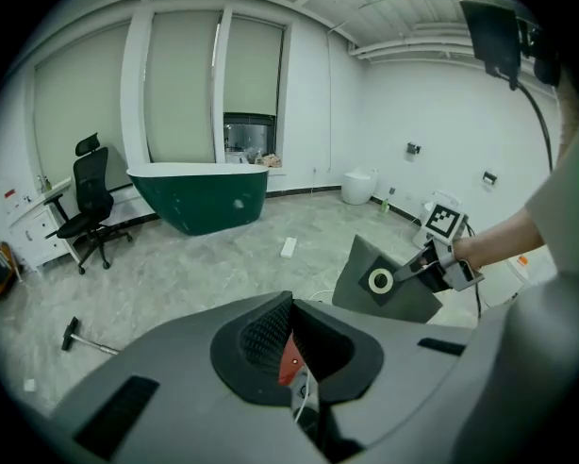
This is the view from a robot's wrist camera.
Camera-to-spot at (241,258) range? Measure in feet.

3.4

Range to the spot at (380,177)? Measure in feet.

6.9

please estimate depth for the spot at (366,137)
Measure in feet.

6.8

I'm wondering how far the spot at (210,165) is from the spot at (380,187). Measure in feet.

8.4

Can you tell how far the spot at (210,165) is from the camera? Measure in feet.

4.4

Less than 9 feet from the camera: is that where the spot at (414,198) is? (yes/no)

yes

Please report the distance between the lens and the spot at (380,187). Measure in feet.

7.1

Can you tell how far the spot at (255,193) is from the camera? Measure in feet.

4.2

